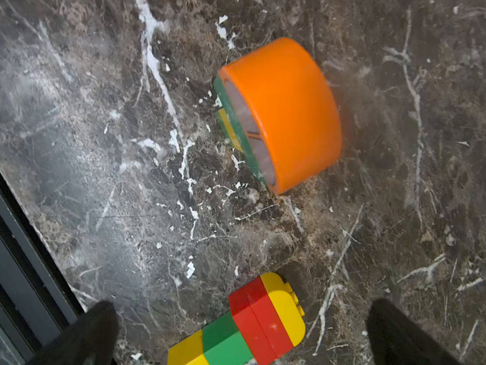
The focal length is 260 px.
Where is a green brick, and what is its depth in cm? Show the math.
Position in the image: (224, 346)
Opposite edges: (205, 356), (241, 335)
Size in the image = √((241 − 205)² + (356 − 335)²) = 42 px
True size ≈ 3.8 cm
Depth = focal length × true size ÷ size in the image = 260 × 3.8 ÷ 42 = 23.5 cm
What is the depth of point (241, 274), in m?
0.274
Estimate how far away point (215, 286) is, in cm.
27.0
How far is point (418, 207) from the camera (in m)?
0.305
